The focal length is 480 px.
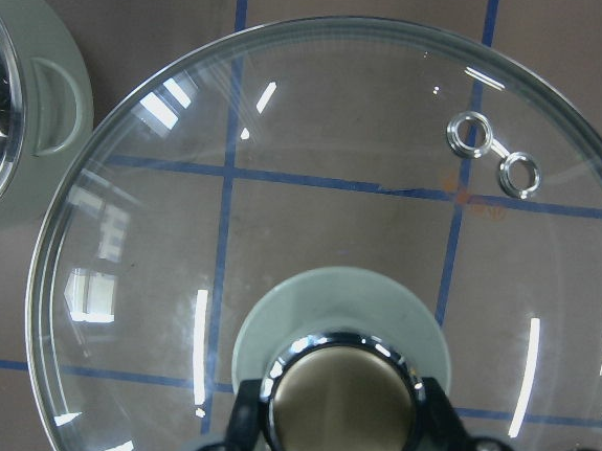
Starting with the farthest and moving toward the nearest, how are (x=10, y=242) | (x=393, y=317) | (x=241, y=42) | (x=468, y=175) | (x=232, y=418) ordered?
(x=10, y=242), (x=468, y=175), (x=241, y=42), (x=393, y=317), (x=232, y=418)

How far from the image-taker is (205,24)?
46.3cm

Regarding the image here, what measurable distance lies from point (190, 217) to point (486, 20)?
33.5 cm

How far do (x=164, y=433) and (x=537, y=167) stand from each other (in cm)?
21.3

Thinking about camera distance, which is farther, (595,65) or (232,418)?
(595,65)

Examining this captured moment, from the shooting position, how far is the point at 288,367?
0.137 m

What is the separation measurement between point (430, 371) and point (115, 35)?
0.444 meters

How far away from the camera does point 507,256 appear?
481 millimetres

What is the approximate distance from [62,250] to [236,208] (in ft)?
0.910

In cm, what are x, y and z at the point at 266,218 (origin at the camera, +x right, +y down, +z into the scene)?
(-3.3, -0.7, 46.8)

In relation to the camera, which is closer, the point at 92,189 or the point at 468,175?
the point at 92,189

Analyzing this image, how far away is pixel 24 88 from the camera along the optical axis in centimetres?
34.6

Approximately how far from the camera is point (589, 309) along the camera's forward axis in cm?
44.3

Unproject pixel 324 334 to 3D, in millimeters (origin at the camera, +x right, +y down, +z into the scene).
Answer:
(7, 32, 142)

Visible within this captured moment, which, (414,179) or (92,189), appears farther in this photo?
(414,179)

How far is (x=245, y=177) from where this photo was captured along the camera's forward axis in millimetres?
469

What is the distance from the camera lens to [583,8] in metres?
0.456

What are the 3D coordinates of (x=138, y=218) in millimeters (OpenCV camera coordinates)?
(-72, -3, 217)

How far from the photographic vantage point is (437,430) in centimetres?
12.6

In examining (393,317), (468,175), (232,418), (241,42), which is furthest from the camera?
(468,175)

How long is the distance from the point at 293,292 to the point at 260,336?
18 mm

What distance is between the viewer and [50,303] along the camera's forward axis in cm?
19.4

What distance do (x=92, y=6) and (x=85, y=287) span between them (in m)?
0.363
